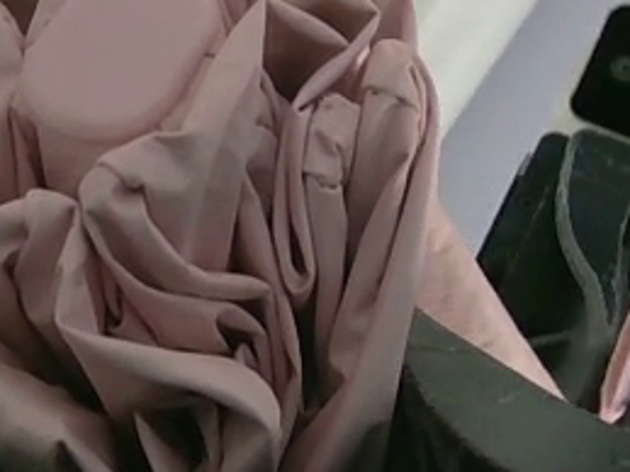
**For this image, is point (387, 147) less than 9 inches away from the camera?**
Yes.

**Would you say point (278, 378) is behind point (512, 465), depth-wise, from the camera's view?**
Yes.

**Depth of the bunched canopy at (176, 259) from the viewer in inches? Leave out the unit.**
3.4

